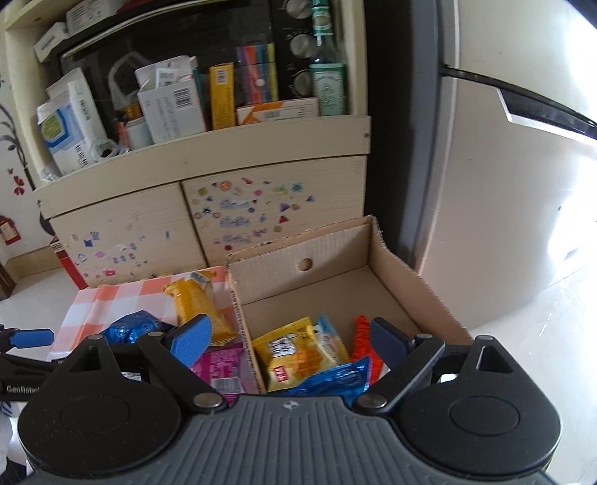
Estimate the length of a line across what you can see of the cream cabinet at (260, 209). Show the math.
Actual size ≈ 26.3 cm
Endpoints: (194, 224), (364, 188)
Size in pixels = √((364 - 194)² + (224 - 188)²) = 174 px
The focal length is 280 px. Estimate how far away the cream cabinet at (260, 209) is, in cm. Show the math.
Distance = focal length × actual size / size in pixels = 280 × 26.3 / 174 = 42.3 cm
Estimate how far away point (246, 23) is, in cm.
29.1
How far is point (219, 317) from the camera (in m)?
0.315
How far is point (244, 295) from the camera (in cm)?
33.9
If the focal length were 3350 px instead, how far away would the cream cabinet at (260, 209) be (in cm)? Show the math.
Distance = focal length × actual size / size in pixels = 3350 × 26.3 / 174 = 506.4 cm
